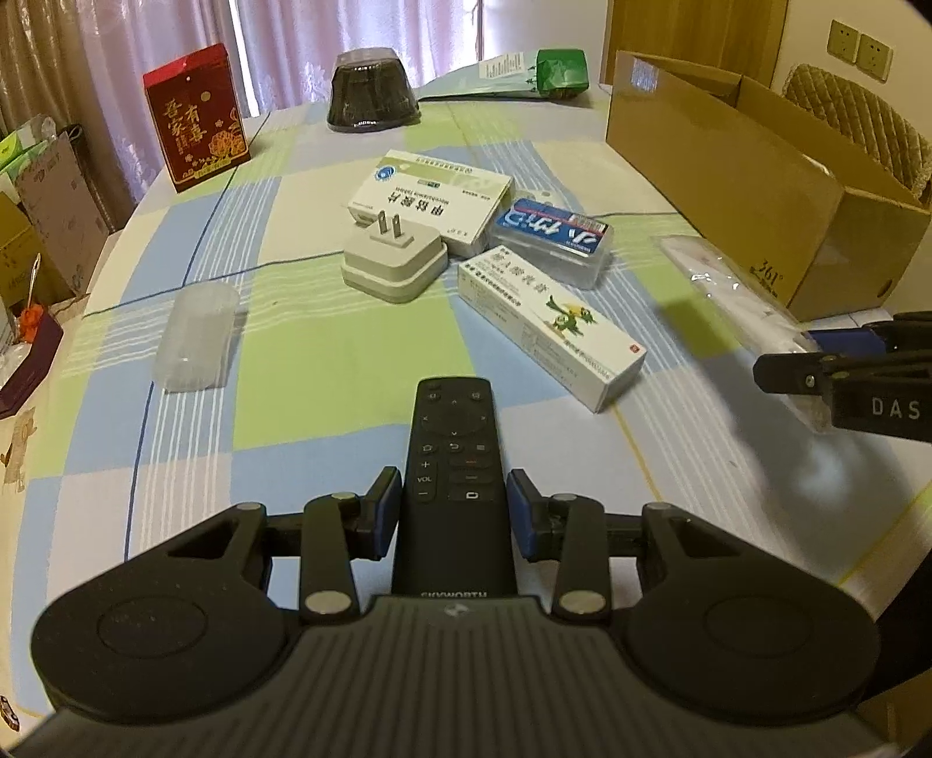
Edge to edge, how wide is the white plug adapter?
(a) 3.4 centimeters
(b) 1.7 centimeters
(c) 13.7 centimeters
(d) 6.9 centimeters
d
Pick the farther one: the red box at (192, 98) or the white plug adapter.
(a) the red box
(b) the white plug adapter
a
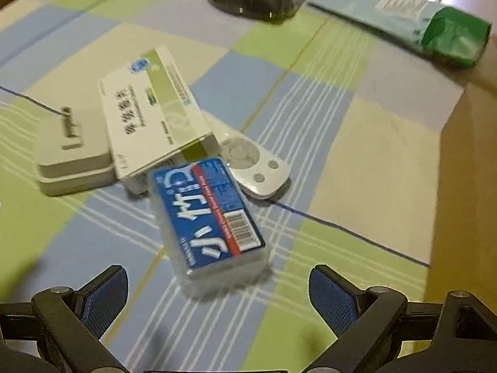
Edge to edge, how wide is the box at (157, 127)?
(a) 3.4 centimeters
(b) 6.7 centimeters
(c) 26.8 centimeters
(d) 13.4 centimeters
b
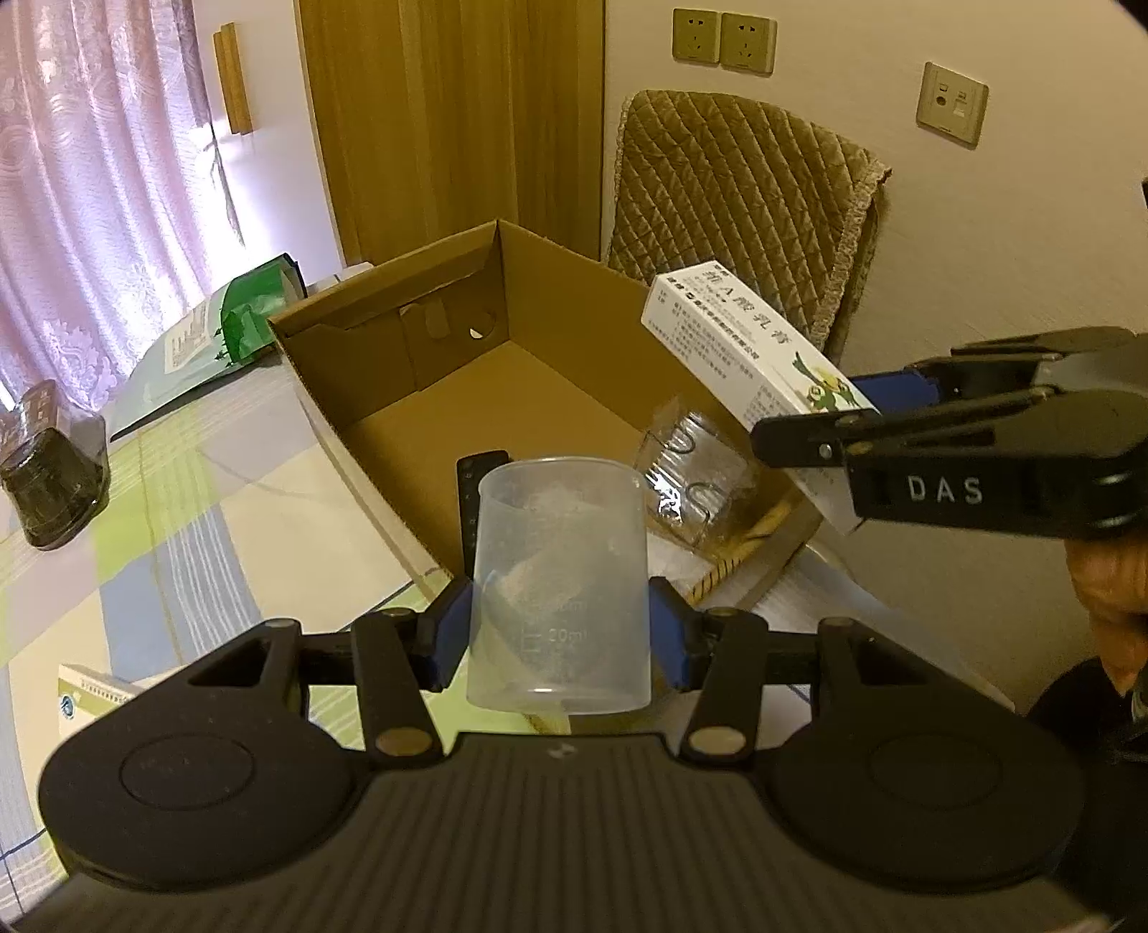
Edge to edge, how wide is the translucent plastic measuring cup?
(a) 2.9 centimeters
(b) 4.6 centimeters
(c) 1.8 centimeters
b
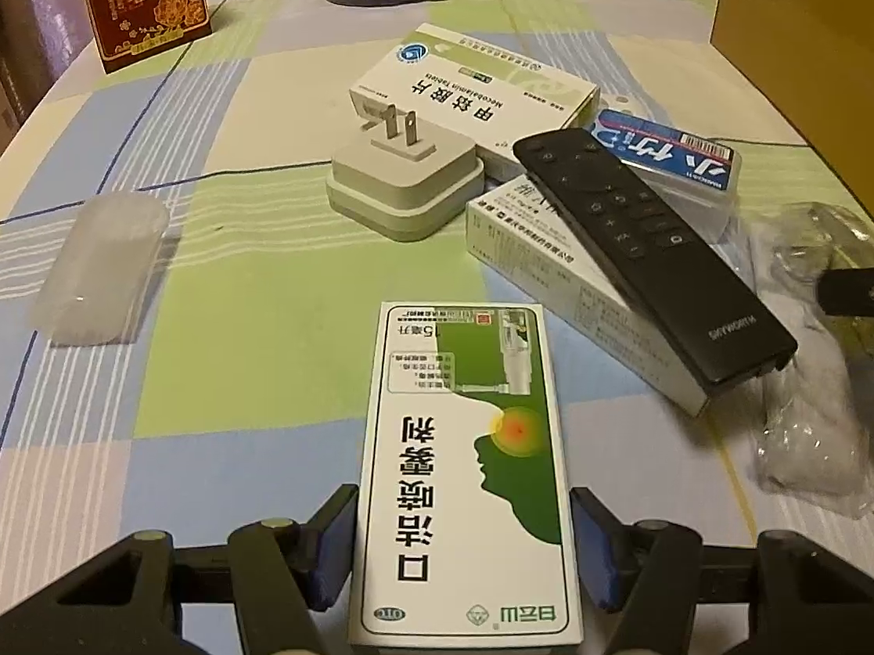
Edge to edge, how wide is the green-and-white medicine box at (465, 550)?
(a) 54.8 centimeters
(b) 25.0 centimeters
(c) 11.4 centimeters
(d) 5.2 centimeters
d
